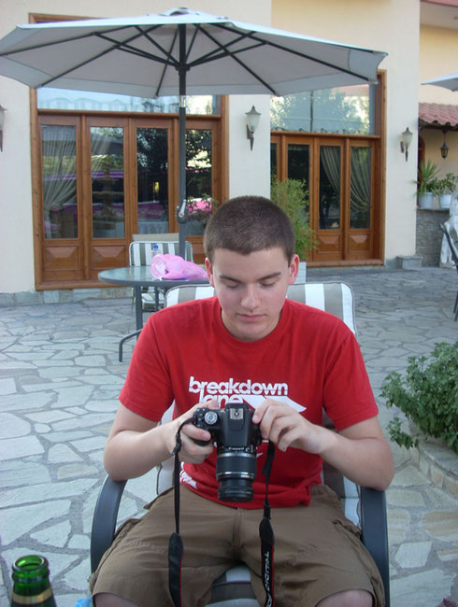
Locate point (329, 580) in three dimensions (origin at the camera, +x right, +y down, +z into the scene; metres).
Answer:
(0.22, 0.62, 1.37)

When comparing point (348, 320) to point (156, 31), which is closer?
point (348, 320)

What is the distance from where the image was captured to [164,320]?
68.6 inches

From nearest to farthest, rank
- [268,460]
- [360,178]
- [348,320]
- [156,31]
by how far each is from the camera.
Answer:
[268,460], [348,320], [156,31], [360,178]

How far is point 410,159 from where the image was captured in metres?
12.4

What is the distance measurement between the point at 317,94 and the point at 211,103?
9.36 ft

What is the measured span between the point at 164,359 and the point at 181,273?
2994 millimetres

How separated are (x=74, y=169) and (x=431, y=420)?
7.67 m

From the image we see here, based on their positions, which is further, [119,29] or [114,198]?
[114,198]

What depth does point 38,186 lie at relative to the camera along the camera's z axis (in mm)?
9109

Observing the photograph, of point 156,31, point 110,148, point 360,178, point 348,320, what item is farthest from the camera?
point 360,178

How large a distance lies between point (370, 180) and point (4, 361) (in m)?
9.16

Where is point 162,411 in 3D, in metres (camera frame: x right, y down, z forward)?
(-0.18, 0.29, 1.68)

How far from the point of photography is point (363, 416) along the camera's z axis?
1562mm

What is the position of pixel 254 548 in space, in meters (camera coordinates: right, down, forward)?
(0.06, 0.62, 1.55)

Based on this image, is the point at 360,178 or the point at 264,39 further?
the point at 360,178

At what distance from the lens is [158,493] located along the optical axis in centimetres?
198

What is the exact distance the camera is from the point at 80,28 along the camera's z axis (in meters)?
4.02

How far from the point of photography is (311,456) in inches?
66.2

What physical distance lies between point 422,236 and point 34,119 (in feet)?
27.9

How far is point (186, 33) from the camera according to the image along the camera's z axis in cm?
498

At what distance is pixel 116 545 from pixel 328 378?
2.24 ft

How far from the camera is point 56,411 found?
422 cm
